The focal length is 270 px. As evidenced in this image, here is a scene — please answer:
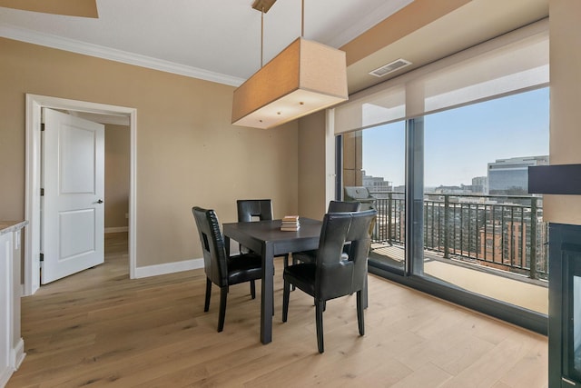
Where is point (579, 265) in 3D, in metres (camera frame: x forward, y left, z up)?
(1.19, -1.28, -0.32)

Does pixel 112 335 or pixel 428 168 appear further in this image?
pixel 428 168

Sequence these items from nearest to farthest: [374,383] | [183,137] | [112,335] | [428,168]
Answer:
[374,383] < [112,335] < [428,168] < [183,137]

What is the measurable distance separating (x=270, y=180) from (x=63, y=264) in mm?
2845

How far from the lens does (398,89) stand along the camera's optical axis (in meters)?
3.09

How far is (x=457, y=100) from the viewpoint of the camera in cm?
250

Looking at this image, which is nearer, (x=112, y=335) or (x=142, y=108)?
(x=112, y=335)

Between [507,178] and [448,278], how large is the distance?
119 centimetres

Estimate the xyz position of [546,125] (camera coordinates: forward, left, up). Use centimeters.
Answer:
(212, -202, 54)

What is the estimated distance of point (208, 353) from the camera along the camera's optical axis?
1.83m

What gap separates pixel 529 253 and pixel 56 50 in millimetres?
5296

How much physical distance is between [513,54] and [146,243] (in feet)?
13.7

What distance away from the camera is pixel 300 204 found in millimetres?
4500

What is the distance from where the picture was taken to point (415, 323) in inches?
86.8

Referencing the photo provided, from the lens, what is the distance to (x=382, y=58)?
2.67 meters

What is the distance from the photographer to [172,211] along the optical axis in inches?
138

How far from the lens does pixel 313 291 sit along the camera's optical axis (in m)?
1.87

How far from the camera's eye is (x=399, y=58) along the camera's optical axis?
2666 mm

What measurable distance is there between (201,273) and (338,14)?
10.7 ft

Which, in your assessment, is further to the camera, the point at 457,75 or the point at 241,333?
the point at 457,75

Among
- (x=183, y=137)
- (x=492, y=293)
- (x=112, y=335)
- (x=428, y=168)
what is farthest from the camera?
(x=183, y=137)

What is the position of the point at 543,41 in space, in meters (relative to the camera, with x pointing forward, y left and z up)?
(2.01, -1.89, 1.14)

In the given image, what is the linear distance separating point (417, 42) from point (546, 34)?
2.89ft
